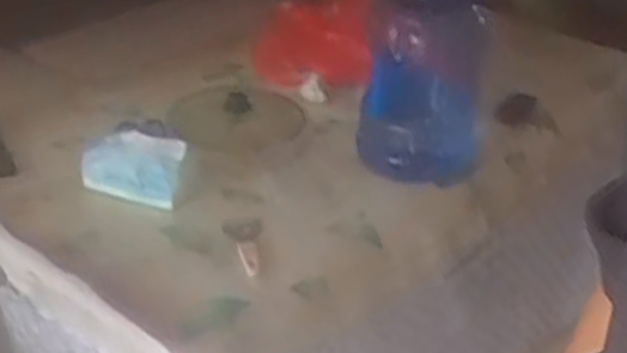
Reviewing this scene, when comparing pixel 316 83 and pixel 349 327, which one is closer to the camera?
pixel 349 327

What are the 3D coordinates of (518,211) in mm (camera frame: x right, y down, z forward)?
(401, 67, 1733)

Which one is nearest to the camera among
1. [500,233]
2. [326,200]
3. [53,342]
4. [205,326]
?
[205,326]

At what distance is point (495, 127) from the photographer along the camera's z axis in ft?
5.52

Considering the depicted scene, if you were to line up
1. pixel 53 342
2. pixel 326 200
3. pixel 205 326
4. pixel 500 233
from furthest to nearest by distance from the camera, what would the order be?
1. pixel 500 233
2. pixel 326 200
3. pixel 53 342
4. pixel 205 326

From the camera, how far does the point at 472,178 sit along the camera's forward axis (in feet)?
5.30

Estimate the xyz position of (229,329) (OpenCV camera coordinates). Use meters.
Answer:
(-0.114, 0.207, 1.210)

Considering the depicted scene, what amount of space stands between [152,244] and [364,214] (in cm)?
33.8

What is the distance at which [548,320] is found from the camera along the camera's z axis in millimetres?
1829

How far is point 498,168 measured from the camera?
1671 mm

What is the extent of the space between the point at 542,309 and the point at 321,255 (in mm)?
680

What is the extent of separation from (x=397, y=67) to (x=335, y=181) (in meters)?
0.26

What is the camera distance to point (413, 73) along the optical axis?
143.7 centimetres

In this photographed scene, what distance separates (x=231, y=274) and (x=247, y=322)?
0.09m

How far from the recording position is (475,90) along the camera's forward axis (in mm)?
1564

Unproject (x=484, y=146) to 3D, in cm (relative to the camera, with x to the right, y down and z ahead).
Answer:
(31.5, -5.5, 164.6)

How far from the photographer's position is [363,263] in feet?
4.52

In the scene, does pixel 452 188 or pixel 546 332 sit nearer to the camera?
pixel 452 188

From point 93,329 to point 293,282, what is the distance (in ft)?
0.93

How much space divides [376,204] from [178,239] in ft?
1.12

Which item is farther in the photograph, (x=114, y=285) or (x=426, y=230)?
(x=426, y=230)

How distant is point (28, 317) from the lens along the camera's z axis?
4.612 ft

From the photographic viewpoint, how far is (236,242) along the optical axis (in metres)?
1.36
